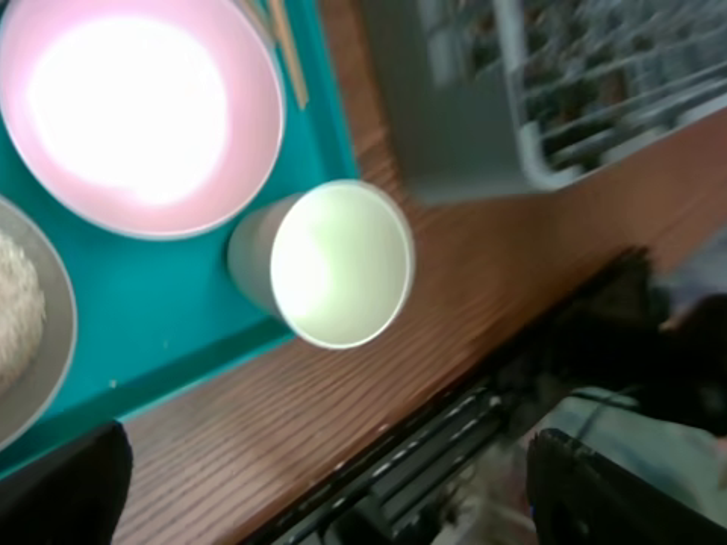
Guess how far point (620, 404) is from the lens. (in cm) It's 37.3 centimetres away.
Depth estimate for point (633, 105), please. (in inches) About 17.5 inches from the camera.
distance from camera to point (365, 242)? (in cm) About 25.2 centimetres.
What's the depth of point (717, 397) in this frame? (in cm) Estimated at 31.6 centimetres.
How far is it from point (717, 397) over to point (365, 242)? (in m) About 0.244 metres apart.
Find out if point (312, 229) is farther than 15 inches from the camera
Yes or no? no
